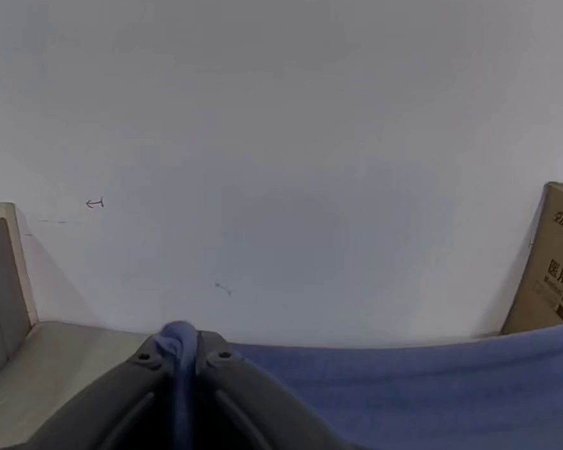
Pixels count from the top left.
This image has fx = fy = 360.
- distance camera to the surface at (383, 183): 0.87 m.
- distance camera to the surface at (77, 155): 0.77 m.
- distance camera to the surface at (33, 356): 0.78 m.
- distance camera to the surface at (7, 176): 0.76 m.
- distance camera to the surface at (437, 336): 1.07 m.
